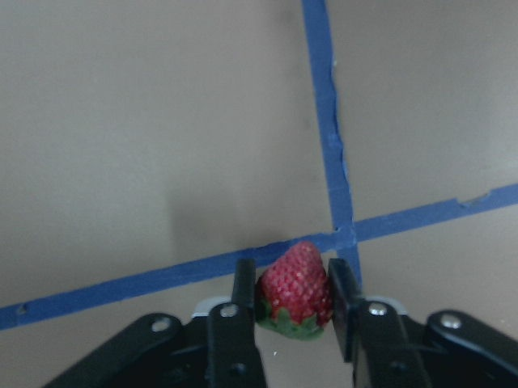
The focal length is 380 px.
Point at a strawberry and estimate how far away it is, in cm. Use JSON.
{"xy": [294, 303], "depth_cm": 13.6}
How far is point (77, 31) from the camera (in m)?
0.134
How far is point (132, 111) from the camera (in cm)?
14.2
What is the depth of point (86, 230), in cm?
15.0
